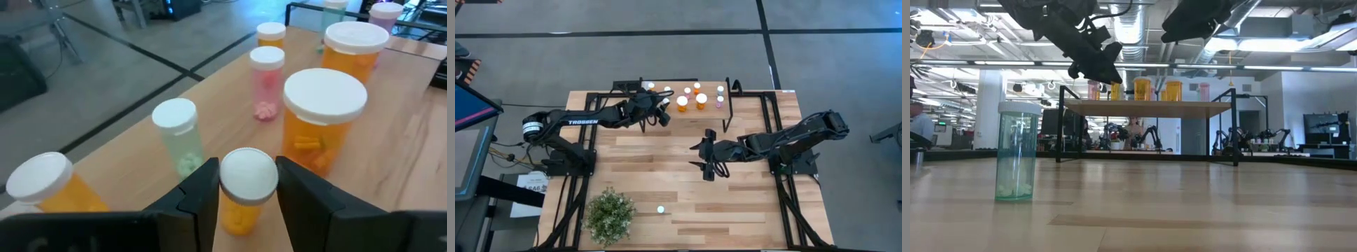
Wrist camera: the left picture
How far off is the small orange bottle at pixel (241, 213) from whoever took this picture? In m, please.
Around 0.120 metres.

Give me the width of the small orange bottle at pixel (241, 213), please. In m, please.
My estimate is 0.022 metres.

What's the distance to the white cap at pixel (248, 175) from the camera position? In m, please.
The white cap at pixel (248, 175) sits about 0.101 metres away.

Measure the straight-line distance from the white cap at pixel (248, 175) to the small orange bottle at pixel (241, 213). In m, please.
roughly 0.031 metres

